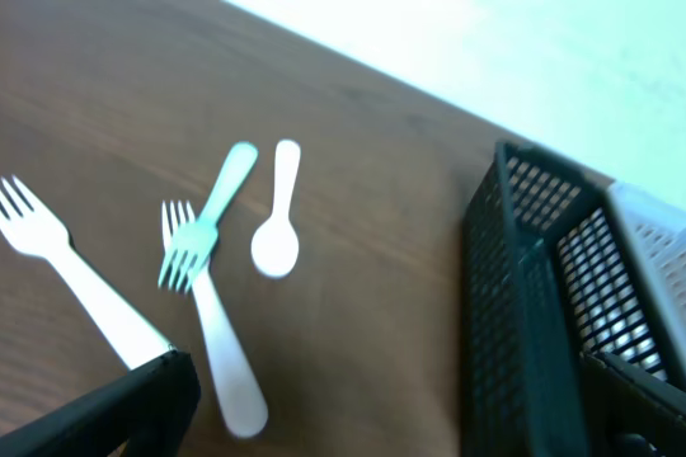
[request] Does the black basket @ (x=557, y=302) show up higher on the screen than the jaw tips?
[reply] yes
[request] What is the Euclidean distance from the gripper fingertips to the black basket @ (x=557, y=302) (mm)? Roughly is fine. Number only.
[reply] 336
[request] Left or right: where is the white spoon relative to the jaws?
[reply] left
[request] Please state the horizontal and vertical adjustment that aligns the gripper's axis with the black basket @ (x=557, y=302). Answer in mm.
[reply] 163 right, then 160 down
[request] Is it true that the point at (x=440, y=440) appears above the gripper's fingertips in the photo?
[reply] no
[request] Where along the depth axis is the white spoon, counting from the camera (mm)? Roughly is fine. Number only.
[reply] 302
